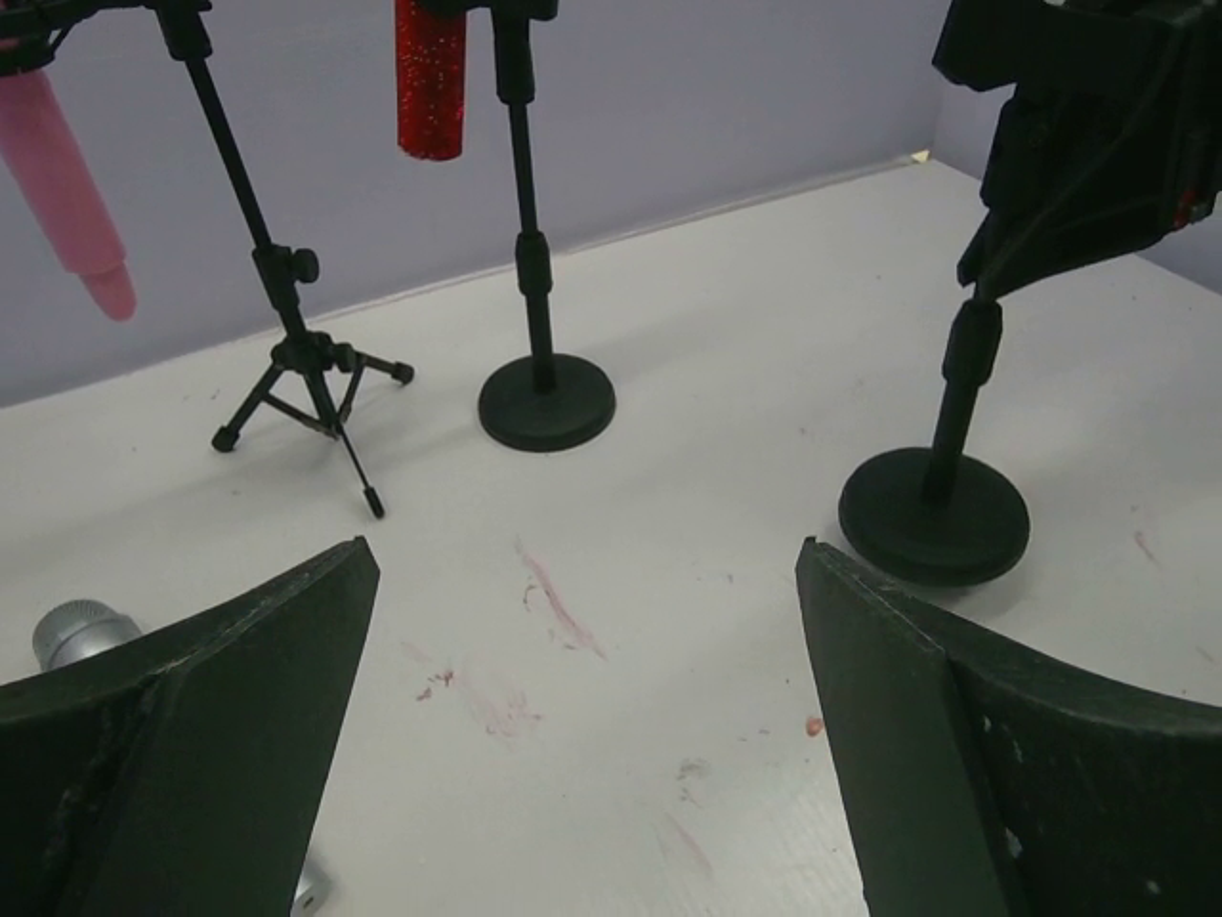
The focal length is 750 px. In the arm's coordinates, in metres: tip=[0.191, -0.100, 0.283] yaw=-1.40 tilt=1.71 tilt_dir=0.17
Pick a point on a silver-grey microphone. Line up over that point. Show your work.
Silver-grey microphone: at (83, 629)
Spot straight below the gripper: below the image
Error right in the image ~ -0.295 m
Error up in the image ~ 0.145 m
Image right, in the arm's axes = (cos(yaw), sin(yaw)) = (cos(-1.40), sin(-1.40)) = (0.170, -0.985)
Image up, in the arm's axes = (-sin(yaw), cos(yaw)) = (0.985, 0.170)
Move = error right * image right + error up * image up = -0.295 * (0.170, -0.985) + 0.145 * (0.985, 0.170) = (0.093, 0.315) m
New position = tip + move = (0.191, -0.100) + (0.093, 0.315) = (0.284, 0.215) m
Length of the move = sqrt(0.093**2 + 0.315**2) = 0.328 m
Lined up before moving (within 0.02 m)? 0.328 >= 0.02, so no
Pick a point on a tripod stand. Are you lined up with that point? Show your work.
Tripod stand: at (308, 352)
Spot straight below the gripper: below the image
Error right in the image ~ -0.209 m
Error up in the image ~ 0.331 m
Image right, in the arm's axes = (cos(yaw), sin(yaw)) = (cos(-1.40), sin(-1.40)) = (0.170, -0.985)
Image up, in the arm's axes = (-sin(yaw), cos(yaw)) = (0.985, 0.170)
Move = error right * image right + error up * image up = -0.209 * (0.170, -0.985) + 0.331 * (0.985, 0.170) = (0.291, 0.262) m
New position = tip + move = (0.191, -0.100) + (0.291, 0.262) = (0.482, 0.162) m
Length of the move = sqrt(0.291**2 + 0.262**2) = 0.392 m
Lined up (within 0.02 m)? 0.392 >= 0.02, so no
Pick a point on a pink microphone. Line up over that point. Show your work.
Pink microphone: at (41, 151)
Spot straight below the gripper: below the image
Error right in the image ~ -0.276 m
Error up in the image ~ 0.274 m
Image right, in the arm's axes = (cos(yaw), sin(yaw)) = (cos(-1.40), sin(-1.40)) = (0.170, -0.985)
Image up, in the arm's axes = (-sin(yaw), cos(yaw)) = (0.985, 0.170)
Move = error right * image right + error up * image up = -0.276 * (0.170, -0.985) + 0.274 * (0.985, 0.170) = (0.223, 0.318) m
New position = tip + move = (0.191, -0.100) + (0.223, 0.318) = (0.414, 0.218) m
Length of the move = sqrt(0.223**2 + 0.318**2) = 0.388 m
Lined up before moving (within 0.02 m)? 0.388 >= 0.02, so no
